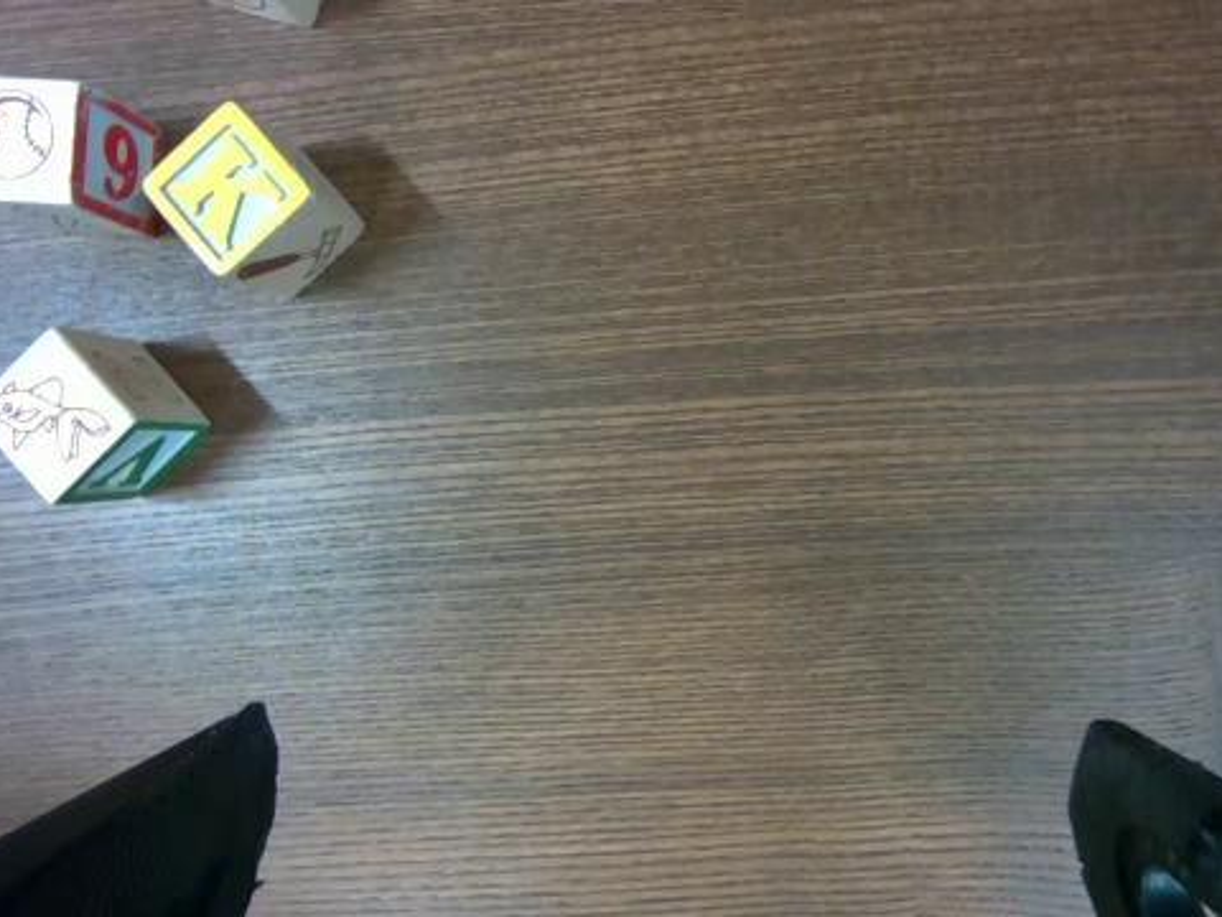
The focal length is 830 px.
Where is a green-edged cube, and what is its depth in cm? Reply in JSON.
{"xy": [90, 416], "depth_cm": 18.9}
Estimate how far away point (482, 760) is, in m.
0.215
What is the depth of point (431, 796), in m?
0.216
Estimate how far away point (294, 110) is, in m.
0.218
